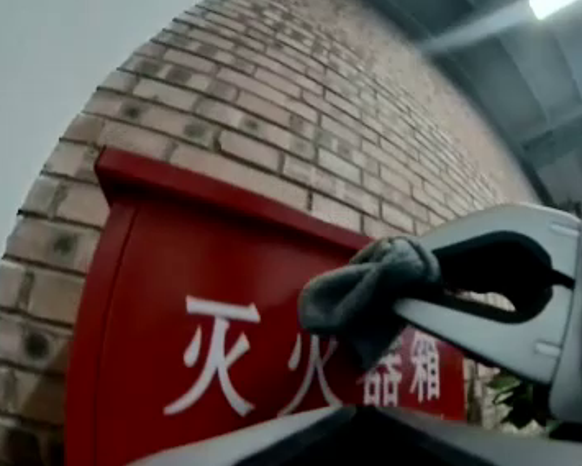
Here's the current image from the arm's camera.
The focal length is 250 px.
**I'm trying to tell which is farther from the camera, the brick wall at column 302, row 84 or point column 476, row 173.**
Point column 476, row 173

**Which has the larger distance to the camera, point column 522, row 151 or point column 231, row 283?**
Point column 522, row 151

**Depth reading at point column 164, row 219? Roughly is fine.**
14 centimeters

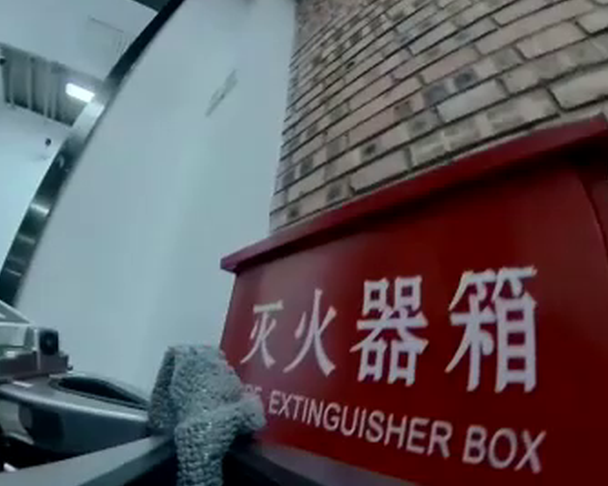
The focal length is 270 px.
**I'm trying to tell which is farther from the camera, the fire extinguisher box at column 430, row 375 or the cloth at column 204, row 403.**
The fire extinguisher box

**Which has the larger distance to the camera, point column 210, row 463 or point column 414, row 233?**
Point column 414, row 233

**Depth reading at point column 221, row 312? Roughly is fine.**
55 centimeters

